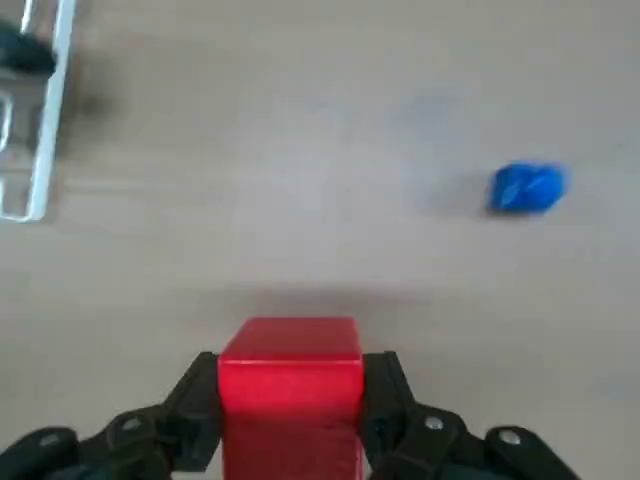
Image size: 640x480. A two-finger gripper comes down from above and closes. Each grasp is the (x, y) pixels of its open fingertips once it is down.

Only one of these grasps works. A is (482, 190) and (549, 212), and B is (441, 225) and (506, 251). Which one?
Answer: A

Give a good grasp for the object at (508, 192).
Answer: [[475, 170], [562, 210]]

